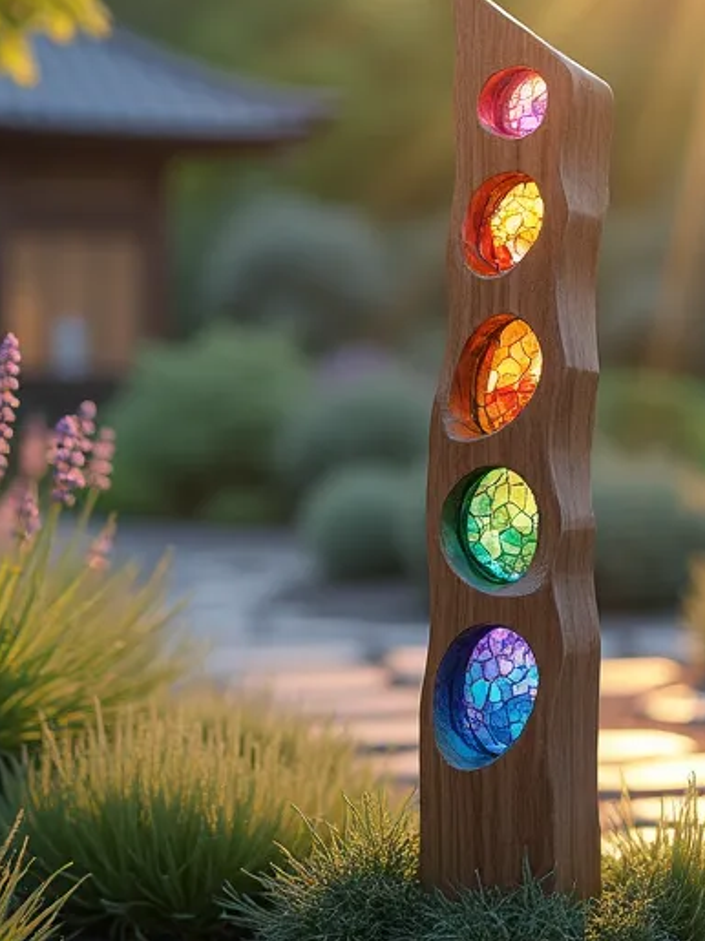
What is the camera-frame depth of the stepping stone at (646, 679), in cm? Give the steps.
Edges: (599, 678), (683, 675)
Physical span across the line of sight ≈ 31.4 cm
Apparent span = √((683 − 599)² + (678 − 675)²) = 84 px
Focal length ≈ 2050 px
Distance = focal length × physical span ÷ apparent span = 2050 × 31.4 ÷ 84 = 766.3 cm
